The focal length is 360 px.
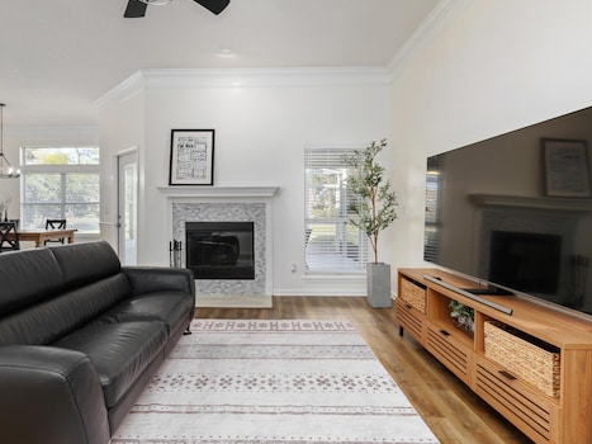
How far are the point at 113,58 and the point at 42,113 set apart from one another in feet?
11.2

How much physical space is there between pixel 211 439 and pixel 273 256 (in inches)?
119

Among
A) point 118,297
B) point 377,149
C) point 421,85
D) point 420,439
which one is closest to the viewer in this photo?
point 420,439

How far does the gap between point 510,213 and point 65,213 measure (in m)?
8.19

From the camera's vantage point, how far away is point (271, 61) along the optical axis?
14.4ft

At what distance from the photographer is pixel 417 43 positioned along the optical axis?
3860mm

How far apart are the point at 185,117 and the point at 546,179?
410 centimetres

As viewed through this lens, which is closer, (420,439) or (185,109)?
(420,439)

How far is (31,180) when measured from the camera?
24.2 feet

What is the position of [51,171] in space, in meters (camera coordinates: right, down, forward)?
(-5.36, -1.10, 7.38)

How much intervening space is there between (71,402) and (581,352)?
2047 mm

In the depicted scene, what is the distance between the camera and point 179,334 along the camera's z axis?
2697 mm

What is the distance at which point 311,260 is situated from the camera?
4.84m

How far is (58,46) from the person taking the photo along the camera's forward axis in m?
3.77

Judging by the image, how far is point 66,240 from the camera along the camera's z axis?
6822 mm

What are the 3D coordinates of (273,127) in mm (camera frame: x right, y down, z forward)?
(-324, -1272, 4750)

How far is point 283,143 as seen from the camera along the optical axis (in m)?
4.76

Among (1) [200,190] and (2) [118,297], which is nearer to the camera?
(2) [118,297]

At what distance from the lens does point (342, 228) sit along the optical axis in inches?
191

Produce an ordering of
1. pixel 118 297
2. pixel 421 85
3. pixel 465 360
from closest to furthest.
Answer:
1. pixel 465 360
2. pixel 118 297
3. pixel 421 85

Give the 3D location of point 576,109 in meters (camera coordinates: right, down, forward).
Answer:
(1.50, -0.61, 2.02)

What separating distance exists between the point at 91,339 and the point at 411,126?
12.3 ft

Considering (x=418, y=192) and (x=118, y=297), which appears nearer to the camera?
(x=118, y=297)
